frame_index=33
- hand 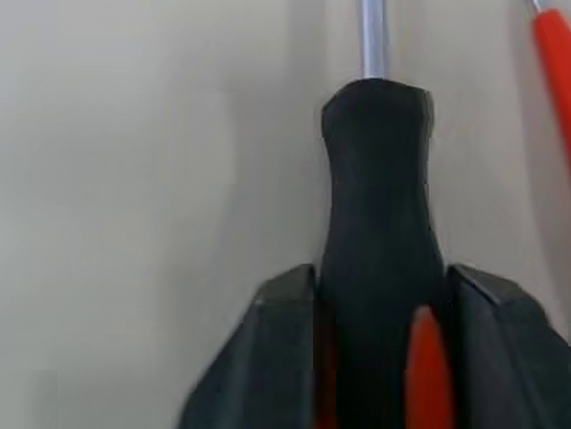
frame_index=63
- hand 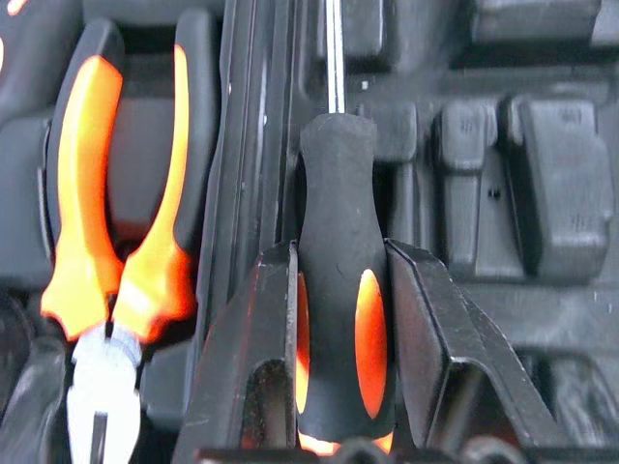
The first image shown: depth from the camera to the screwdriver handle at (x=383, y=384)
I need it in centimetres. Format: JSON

{"result_cm": 7.8}

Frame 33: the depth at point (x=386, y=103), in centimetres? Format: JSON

{"result_cm": 9.5}

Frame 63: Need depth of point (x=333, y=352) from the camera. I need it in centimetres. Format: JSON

{"result_cm": 7.8}

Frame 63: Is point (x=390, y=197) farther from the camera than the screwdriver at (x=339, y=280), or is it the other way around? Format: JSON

{"result": "point (x=390, y=197)"}

